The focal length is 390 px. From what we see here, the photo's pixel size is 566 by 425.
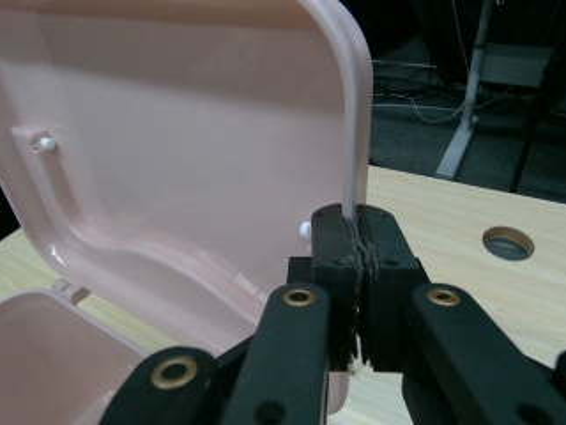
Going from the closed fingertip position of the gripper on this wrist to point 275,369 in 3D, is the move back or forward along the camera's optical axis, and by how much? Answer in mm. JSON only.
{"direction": "back", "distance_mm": 55}

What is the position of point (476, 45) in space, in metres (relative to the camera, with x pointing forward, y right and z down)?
(1.353, 0.714, -0.617)

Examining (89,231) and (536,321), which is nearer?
(89,231)

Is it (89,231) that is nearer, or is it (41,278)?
(89,231)

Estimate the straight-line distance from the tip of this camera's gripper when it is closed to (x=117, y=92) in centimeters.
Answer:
15.7

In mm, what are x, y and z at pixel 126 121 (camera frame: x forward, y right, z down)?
(210, -82, -48)

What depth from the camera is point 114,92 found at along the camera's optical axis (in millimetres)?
207

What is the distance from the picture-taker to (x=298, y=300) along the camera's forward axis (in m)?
0.075

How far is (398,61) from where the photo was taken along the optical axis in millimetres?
2086

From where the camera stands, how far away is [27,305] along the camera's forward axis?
24.8 cm

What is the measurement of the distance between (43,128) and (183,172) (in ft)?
0.327

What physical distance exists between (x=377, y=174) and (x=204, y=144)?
1.133ft

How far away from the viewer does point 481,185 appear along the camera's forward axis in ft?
4.504

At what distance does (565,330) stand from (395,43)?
2.004 m

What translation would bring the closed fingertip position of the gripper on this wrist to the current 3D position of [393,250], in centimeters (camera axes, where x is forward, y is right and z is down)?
(-2.6, 0.6, 0.2)

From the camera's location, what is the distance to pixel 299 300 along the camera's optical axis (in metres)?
0.075

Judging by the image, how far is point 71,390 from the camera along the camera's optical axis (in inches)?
11.38

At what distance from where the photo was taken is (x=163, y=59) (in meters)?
0.185

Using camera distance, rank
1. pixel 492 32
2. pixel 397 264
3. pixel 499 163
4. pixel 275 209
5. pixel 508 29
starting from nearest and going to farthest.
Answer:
pixel 397 264 → pixel 275 209 → pixel 492 32 → pixel 499 163 → pixel 508 29

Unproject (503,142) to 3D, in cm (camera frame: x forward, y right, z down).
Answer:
(154.4, 93.0, -29.5)

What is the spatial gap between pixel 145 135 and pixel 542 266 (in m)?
0.362

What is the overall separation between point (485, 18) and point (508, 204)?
1180 millimetres

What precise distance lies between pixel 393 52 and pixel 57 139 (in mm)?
2145

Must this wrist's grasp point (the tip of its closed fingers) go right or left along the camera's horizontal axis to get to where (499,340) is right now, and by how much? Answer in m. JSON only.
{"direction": "right", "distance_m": 0.017}

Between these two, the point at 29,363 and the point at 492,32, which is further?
the point at 492,32

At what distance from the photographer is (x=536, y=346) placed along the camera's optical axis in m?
0.292

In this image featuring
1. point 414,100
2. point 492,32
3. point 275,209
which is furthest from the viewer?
point 414,100
